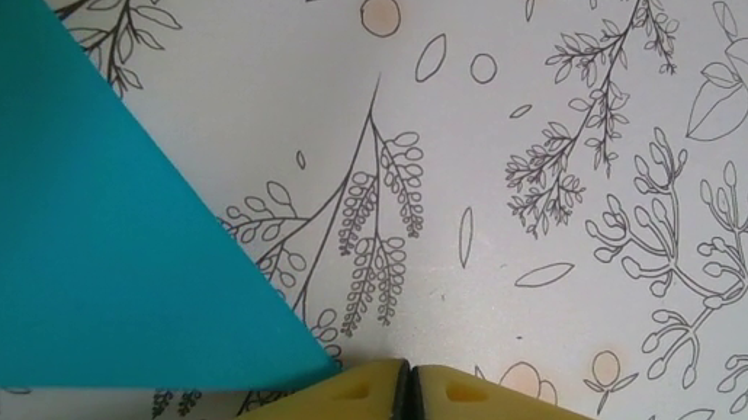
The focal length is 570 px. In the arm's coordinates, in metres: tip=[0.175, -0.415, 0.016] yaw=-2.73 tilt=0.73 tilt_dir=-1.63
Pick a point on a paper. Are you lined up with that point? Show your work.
Paper: pixel (60, 195)
Going straight down, the gripper lands at: (404, 387)
Error right in the picture ≈ -0.054 m
Error up in the picture ≈ 0.030 m
Picture right, in the arm's axes = (cos(yaw), sin(yaw)) = (cos(-2.73), sin(-2.73)) = (-0.916, -0.400)
Picture up, in the arm's axes = (-sin(yaw), cos(yaw)) = (0.400, -0.916)
Move = error right × picture right + error up × picture up = -0.054 × (-0.916, -0.400) + 0.030 × (0.400, -0.916) = (0.061, -0.006) m
Goal = tip + move = (0.175, -0.415) + (0.061, -0.006) = (0.236, -0.421) m
Length of the move = √(0.061² + (-0.006)²) = 0.061 m
Lined up (within 0.02 m)? 0.061 ≥ 0.02, so no
